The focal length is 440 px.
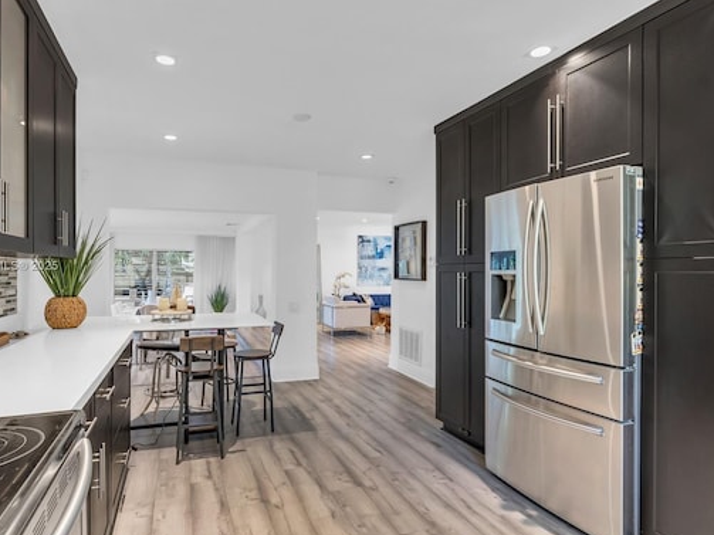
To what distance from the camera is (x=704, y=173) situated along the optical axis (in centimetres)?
205

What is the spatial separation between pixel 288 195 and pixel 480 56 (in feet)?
11.0

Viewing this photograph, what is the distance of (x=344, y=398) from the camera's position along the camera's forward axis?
192 inches

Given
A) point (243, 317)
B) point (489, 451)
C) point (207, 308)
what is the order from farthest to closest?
point (207, 308) → point (243, 317) → point (489, 451)

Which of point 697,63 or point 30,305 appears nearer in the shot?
point 697,63

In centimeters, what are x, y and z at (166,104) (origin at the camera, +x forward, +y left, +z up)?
(335, 149, 128)

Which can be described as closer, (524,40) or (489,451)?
(524,40)

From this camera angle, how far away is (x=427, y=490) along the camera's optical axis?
2.85 metres

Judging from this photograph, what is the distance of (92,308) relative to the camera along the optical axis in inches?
187

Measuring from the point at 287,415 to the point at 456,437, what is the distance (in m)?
1.59

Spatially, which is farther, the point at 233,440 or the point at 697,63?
the point at 233,440

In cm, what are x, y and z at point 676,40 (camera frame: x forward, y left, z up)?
(216, -149, 107)

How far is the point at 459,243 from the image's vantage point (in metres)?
3.60

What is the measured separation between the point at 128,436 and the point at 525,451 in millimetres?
2603

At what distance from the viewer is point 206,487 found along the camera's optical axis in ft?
9.25

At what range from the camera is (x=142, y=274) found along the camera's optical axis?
11272 millimetres

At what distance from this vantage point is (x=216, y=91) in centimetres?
313

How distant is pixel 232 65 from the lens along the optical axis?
2743 mm

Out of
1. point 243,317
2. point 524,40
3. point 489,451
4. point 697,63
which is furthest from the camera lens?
point 243,317

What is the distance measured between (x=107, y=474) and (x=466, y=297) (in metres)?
2.64

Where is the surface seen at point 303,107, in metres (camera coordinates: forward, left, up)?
(3.49, 0.44, 1.28)

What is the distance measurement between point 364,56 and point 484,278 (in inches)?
69.0

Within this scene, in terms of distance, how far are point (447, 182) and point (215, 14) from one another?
2.26 metres
